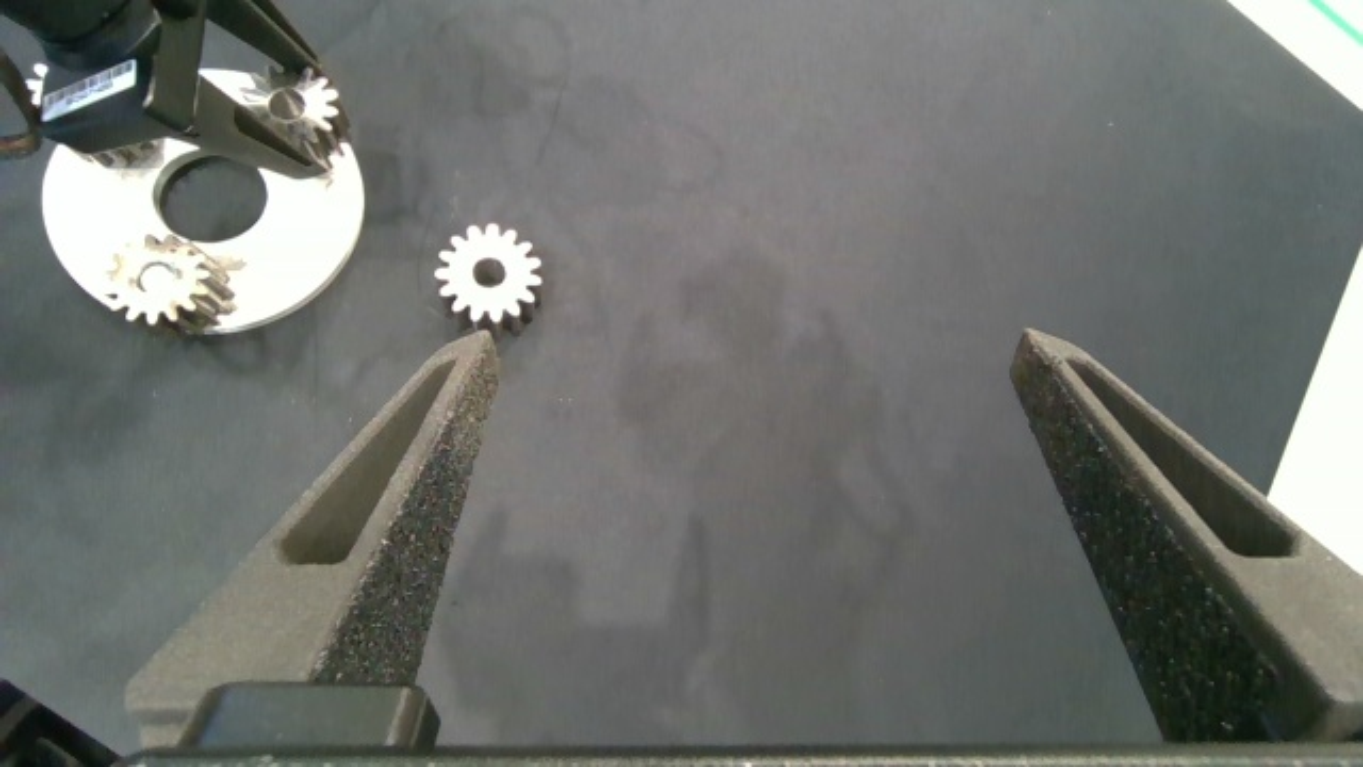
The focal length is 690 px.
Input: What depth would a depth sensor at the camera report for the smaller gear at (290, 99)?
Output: 32.2 centimeters
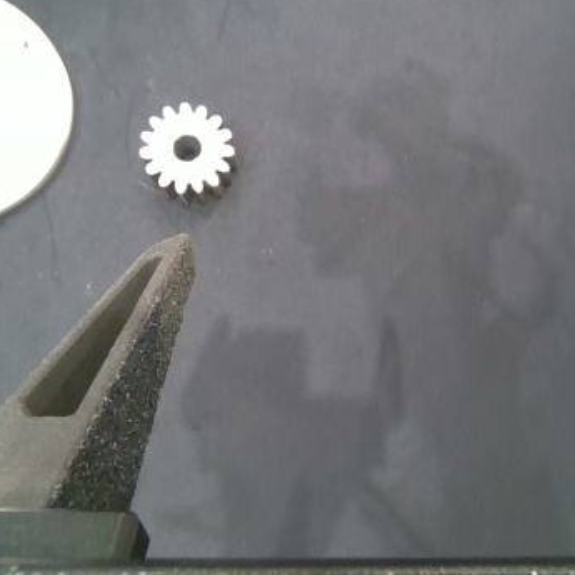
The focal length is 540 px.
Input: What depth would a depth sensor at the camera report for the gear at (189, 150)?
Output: 31.6 centimeters
